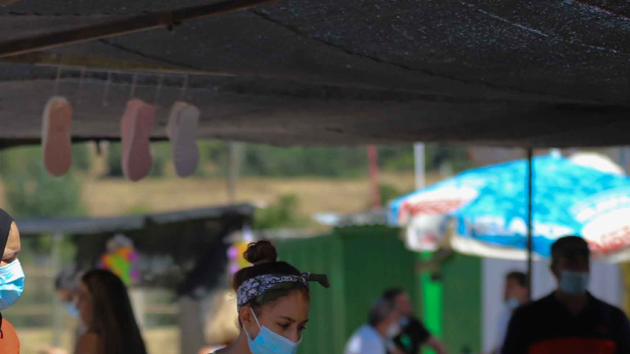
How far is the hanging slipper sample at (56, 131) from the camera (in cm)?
1403.8
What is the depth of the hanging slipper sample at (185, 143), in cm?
1410.0
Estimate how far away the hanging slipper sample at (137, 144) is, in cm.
1427.8
